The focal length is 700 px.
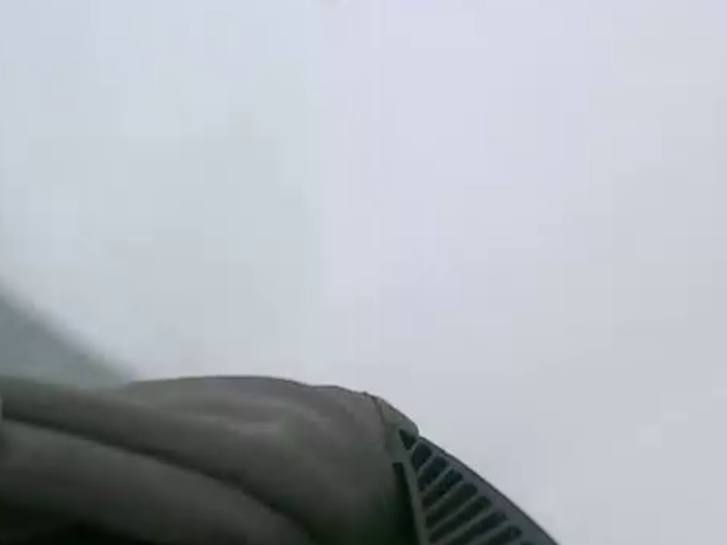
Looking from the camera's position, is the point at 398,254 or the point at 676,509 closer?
the point at 676,509

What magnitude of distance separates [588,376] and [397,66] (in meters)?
0.286

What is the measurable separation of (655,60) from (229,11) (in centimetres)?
30.1

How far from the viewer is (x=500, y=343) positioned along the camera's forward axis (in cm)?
58.1

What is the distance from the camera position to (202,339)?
634 millimetres

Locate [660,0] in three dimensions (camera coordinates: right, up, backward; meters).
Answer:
(0.209, 0.191, -0.496)

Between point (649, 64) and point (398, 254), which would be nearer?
point (649, 64)

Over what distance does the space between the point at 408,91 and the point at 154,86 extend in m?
0.188

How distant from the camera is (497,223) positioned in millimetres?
578

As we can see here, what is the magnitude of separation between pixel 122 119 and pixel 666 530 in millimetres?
509

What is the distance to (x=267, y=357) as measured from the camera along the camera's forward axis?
648 mm

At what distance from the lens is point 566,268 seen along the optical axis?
0.550 meters

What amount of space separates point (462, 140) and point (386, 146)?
6.2 centimetres

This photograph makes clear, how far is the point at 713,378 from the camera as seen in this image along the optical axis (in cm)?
49.1

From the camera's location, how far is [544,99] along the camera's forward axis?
548mm

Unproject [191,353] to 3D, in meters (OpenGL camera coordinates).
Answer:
(-0.152, -0.072, -0.639)

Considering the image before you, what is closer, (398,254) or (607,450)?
(607,450)

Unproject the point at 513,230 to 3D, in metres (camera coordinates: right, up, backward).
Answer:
(0.123, 0.034, -0.574)

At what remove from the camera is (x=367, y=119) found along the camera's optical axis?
1.886 ft

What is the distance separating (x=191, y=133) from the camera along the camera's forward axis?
554mm

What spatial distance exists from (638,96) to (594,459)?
0.279 m
